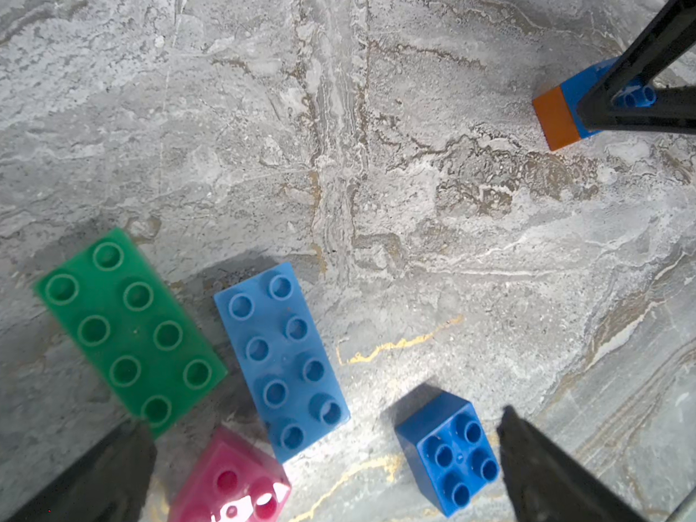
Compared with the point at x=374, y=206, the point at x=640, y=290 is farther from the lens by 58 mm.
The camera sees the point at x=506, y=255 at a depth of 208 mm.
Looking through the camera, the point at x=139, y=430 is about 92 mm away.
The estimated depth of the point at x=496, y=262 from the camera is 205 mm.
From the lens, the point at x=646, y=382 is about 235 mm away.
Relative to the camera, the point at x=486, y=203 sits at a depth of 206 mm.
